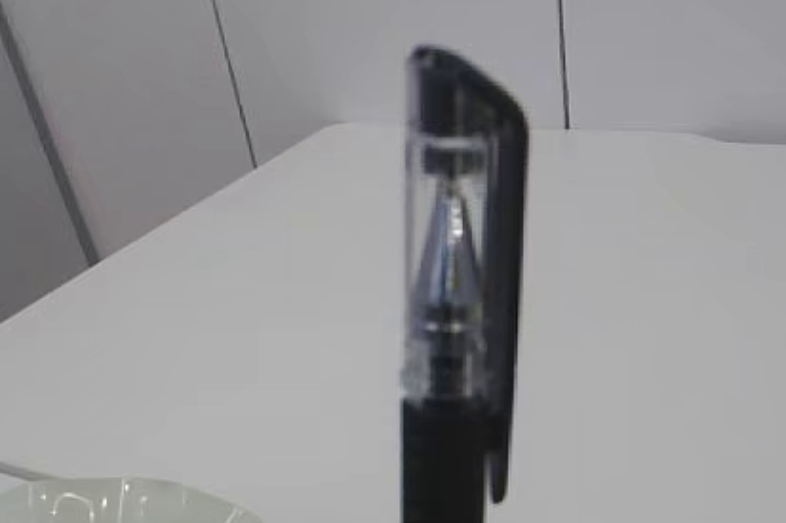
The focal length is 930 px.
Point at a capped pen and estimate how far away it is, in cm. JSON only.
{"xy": [448, 348], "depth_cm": 10.2}
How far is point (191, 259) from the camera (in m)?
0.785
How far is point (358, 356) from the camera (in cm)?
61.0
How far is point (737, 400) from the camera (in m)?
0.518
